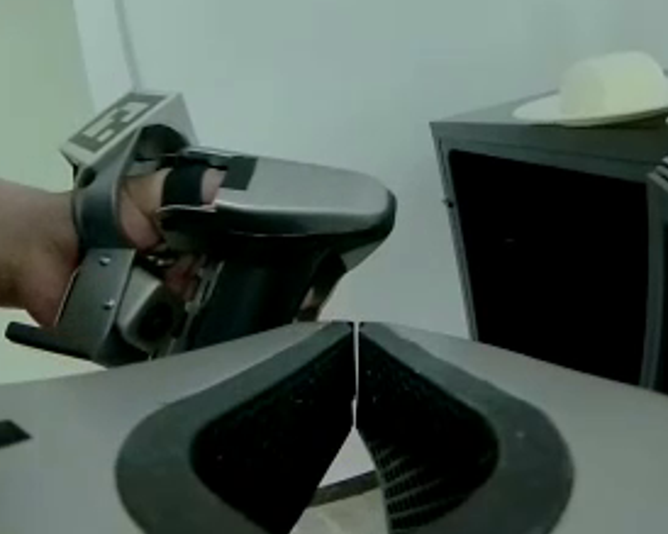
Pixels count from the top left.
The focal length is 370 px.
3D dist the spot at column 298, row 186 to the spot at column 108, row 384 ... 10.4cm
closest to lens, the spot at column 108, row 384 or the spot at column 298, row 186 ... the spot at column 108, row 384
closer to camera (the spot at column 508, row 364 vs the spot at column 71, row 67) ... the spot at column 508, row 364
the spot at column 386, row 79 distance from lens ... 68.5cm
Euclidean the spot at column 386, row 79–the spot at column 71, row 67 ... 73.6cm
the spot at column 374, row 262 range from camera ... 84.7cm
